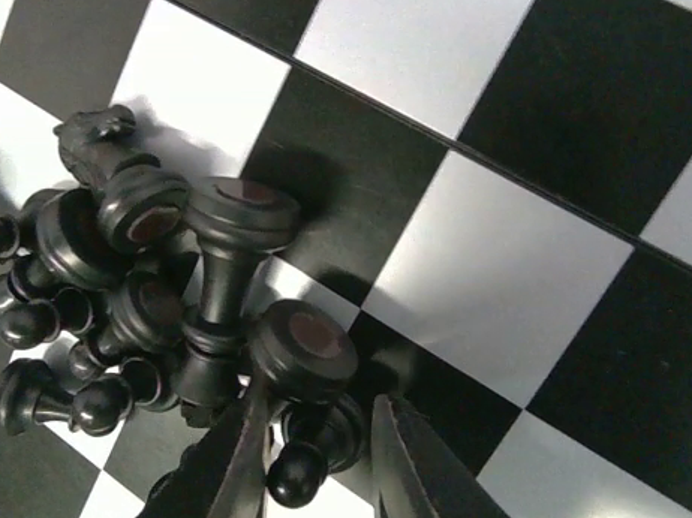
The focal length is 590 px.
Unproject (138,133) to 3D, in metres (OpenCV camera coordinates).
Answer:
(-0.041, -0.025, 0.111)

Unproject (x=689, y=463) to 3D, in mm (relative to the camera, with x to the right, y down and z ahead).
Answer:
(53, 31, 95)

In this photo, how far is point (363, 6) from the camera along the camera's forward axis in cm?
9.6

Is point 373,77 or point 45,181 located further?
point 45,181

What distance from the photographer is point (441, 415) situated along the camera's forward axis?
0.104 m

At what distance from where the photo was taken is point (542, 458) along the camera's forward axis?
101mm

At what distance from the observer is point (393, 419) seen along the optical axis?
0.086m

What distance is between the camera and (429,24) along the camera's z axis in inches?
3.69

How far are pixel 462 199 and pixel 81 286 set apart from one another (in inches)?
2.67

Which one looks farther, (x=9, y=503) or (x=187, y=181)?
(x=9, y=503)

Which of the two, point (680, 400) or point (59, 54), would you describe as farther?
point (59, 54)

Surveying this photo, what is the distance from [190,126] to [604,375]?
83mm

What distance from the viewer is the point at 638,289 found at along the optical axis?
0.303ft

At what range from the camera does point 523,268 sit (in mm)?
96

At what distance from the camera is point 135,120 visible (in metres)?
0.111

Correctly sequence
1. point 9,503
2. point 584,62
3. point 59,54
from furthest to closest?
point 9,503, point 59,54, point 584,62

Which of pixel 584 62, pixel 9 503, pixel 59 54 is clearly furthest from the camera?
pixel 9 503

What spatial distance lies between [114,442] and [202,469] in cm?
6.6

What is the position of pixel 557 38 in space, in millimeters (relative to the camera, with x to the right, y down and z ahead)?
(32, -34, 89)

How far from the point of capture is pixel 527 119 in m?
0.092

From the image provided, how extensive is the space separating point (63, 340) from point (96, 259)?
3.4cm

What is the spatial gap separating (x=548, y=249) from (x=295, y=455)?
52 millimetres

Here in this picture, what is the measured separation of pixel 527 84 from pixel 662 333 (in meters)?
0.043
